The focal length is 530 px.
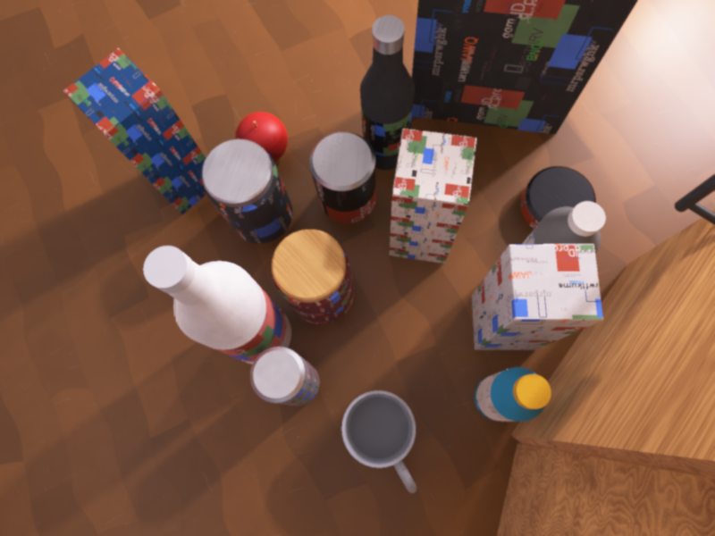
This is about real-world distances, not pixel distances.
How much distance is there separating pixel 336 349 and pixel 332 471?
0.454 ft

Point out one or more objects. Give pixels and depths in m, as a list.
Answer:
- bottle (512, 395): 0.488 m
- can (344, 176): 0.586 m
- box (536, 297): 0.449 m

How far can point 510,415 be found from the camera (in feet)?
1.658

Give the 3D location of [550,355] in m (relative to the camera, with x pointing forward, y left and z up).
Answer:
(0.631, -0.230, -0.105)

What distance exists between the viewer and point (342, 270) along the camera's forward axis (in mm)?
536

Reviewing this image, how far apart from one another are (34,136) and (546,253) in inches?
27.58

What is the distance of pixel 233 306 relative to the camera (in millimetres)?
445

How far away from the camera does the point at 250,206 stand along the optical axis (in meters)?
0.575

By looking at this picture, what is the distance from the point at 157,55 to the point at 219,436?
54.3 cm

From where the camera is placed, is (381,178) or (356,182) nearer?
(356,182)

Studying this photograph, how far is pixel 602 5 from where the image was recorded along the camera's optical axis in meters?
0.494

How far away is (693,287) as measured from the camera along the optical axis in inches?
15.87

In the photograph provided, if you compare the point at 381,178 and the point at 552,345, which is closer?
the point at 552,345

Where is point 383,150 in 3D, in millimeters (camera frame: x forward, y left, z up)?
(655, -33, 145)

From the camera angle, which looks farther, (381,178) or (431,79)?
(381,178)

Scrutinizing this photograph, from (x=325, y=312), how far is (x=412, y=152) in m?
0.199

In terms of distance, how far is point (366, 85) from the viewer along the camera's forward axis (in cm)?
56.3

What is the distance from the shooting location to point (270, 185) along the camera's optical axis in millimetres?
576
